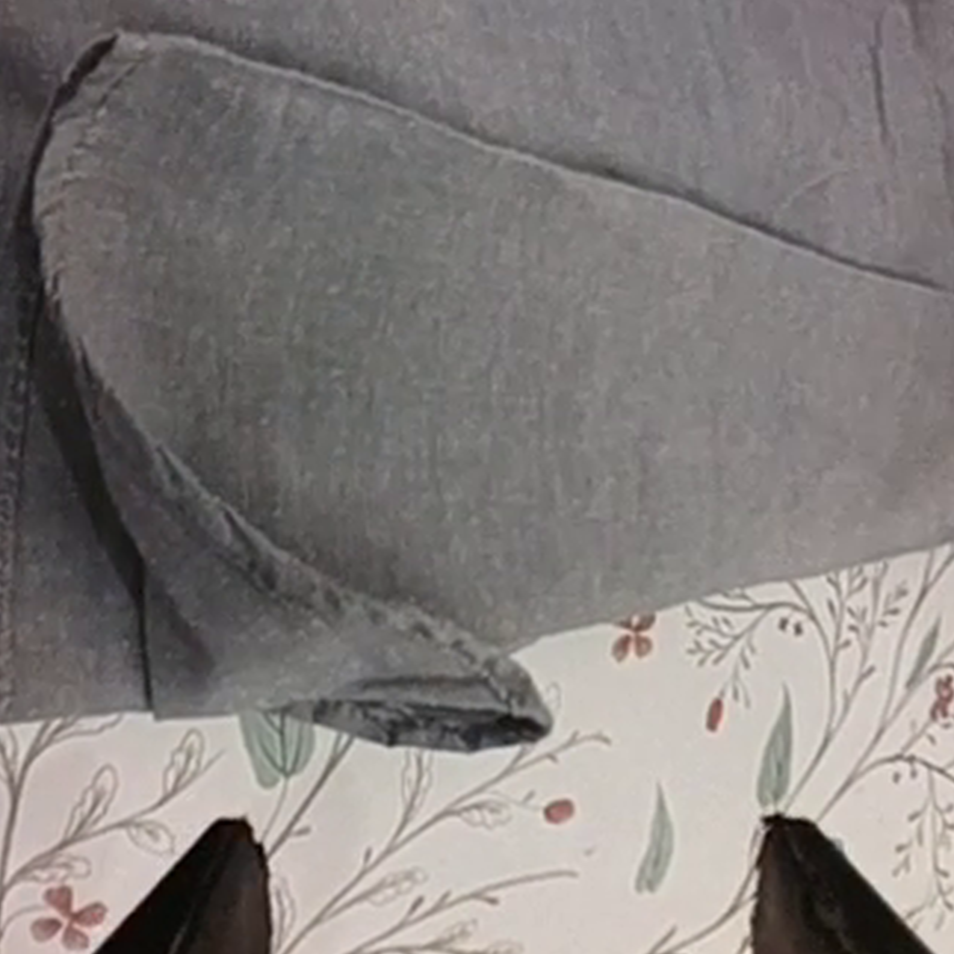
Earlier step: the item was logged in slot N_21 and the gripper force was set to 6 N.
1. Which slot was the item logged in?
Slot N_21
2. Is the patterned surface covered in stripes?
No, it has a pattern of flowers, leaves and branches.
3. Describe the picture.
A grey garment with a folded-over section lies on a white surface with a floral print, with two dark gripper tips at the bottom edge.
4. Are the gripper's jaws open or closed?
The gripper's jaws are open, with a wide gap between them.
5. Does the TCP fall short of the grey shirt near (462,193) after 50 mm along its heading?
Yes.
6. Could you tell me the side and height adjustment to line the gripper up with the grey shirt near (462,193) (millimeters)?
9 left and 37 up
